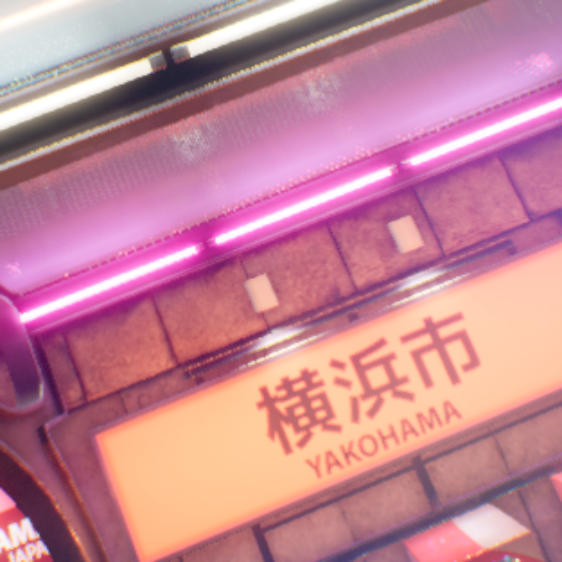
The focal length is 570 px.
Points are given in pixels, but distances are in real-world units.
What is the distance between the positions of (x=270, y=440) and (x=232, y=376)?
2.80 feet

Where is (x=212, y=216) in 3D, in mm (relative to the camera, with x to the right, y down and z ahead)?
(-915, -863, 7344)

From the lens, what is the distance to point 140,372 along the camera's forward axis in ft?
23.2

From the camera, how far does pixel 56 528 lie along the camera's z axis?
207 inches

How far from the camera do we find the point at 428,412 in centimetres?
718

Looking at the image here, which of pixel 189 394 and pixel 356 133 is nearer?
pixel 189 394

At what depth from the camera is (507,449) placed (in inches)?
297

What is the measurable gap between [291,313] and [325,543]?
107 inches

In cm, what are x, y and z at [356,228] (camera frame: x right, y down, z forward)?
(92, -70, 748)

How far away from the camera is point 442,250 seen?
299 inches

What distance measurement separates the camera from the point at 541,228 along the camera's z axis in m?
7.80

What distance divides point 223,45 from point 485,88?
5520mm

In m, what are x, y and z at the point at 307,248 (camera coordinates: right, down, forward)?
(0.30, -0.44, 7.40)

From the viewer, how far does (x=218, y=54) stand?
3.40 metres

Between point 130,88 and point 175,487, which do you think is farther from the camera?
point 175,487

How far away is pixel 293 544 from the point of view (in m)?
7.19

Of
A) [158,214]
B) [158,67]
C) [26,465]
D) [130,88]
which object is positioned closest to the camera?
[158,67]

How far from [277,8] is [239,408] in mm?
4743

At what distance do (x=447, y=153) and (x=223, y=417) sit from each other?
399 cm

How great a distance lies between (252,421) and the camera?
273 inches

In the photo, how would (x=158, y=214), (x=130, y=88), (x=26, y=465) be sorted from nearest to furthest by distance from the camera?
(x=130, y=88) → (x=26, y=465) → (x=158, y=214)

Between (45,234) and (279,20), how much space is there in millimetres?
5029

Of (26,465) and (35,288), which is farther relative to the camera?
(35,288)
